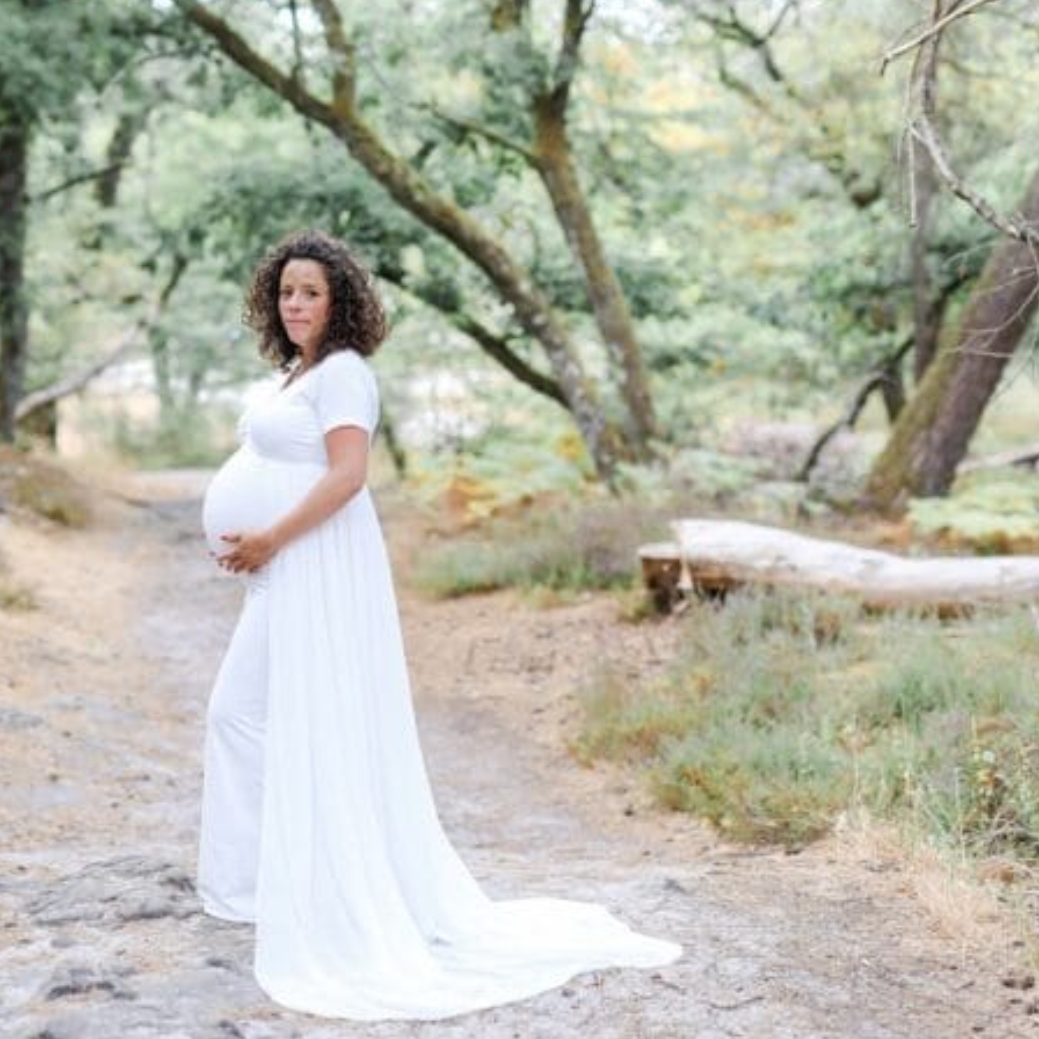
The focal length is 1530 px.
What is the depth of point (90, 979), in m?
4.445
